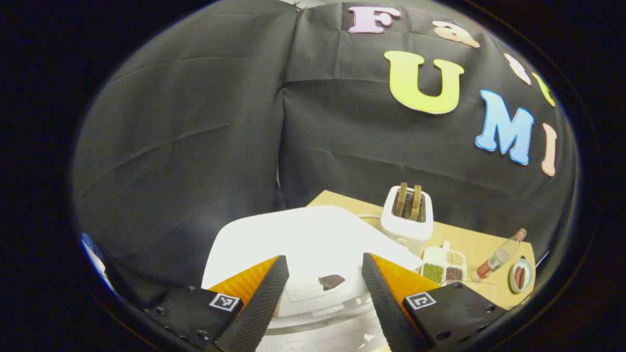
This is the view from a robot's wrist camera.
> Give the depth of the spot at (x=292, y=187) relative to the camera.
930 mm
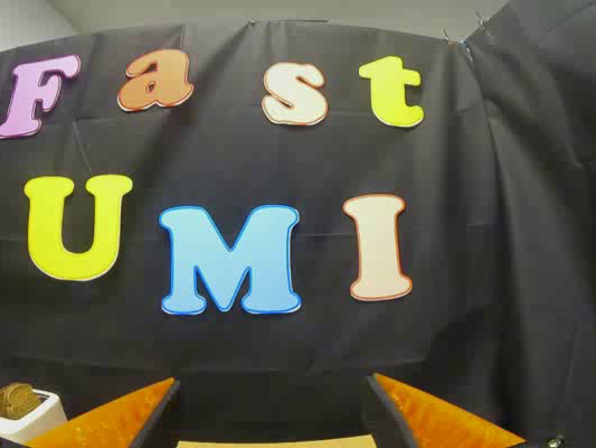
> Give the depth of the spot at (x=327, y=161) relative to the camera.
924 mm
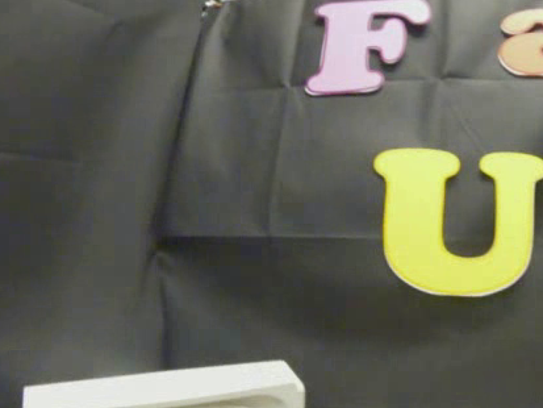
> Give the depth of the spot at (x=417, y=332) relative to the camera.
754 mm
